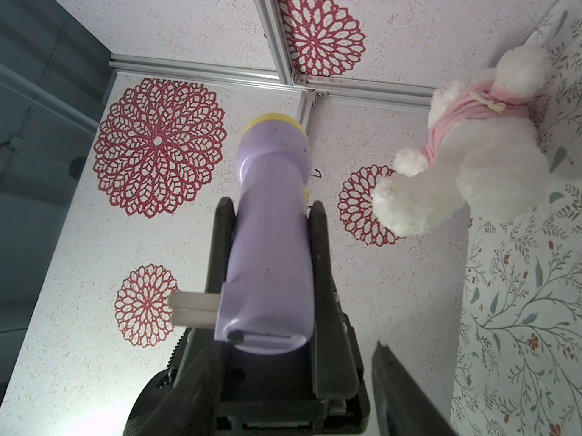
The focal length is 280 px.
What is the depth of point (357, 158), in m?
0.652
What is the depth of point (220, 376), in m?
0.098
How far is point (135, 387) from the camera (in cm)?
62.7
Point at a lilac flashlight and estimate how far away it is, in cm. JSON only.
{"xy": [266, 294], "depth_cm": 9.3}
